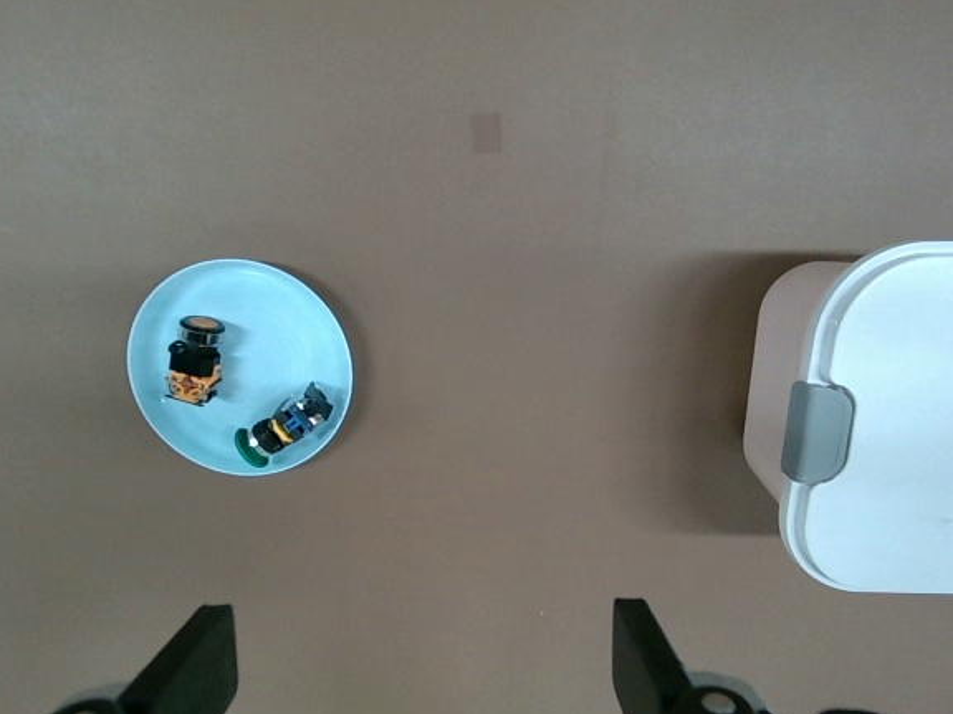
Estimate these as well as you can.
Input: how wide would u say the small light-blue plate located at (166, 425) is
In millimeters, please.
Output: 186 millimeters
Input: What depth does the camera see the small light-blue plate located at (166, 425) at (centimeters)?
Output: 54.6 centimeters
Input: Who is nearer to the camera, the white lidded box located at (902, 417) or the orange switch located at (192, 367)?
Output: the white lidded box
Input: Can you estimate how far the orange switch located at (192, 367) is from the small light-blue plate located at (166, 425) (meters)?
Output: 0.071 meters
